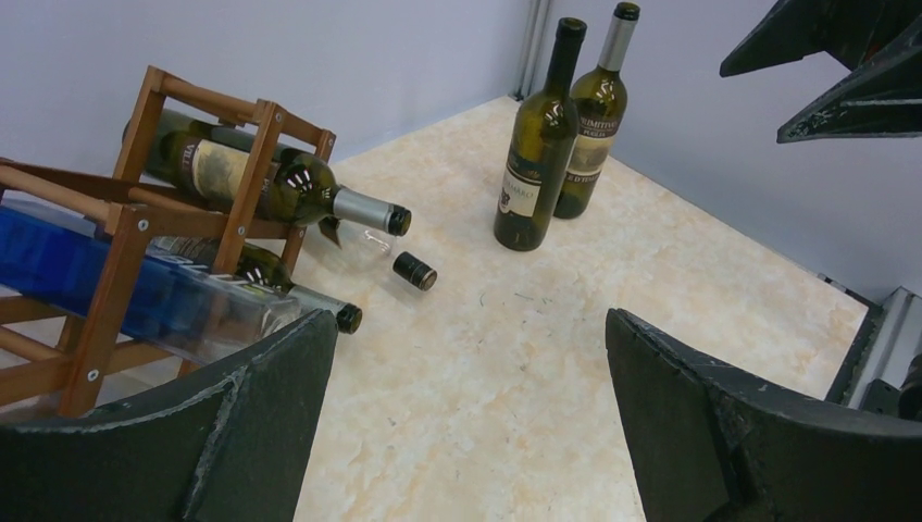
[request] To tow the wine bottle @ (200,151) toward the nearer side edge of the picture, do you pull it left?
[reply] Yes
[request] In the camera's view, which way would the wine bottle @ (200,151) need to slide to line up with the black cap @ (411,269): left or right?
[reply] Right
[request] Turn this photo upside down. Is the gripper then to the left or right of the black cap @ (411,269)?
[reply] Left
[request] If the camera panned left, would the wine rack @ (142,211)'s distance from the centre of the view grow?
[reply] No
[request] Sorting the image centre and the wine rack @ (142,211) by x ascending, which comes first, the centre or the object?
[reply] The object
